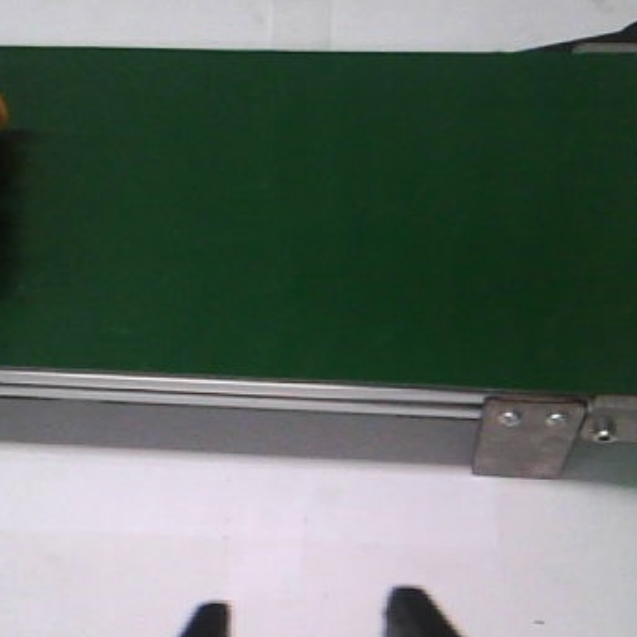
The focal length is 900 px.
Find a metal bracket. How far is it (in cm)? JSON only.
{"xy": [526, 436], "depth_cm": 32.6}
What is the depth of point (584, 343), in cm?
30.8
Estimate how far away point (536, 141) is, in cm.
34.3
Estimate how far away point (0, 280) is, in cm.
33.6
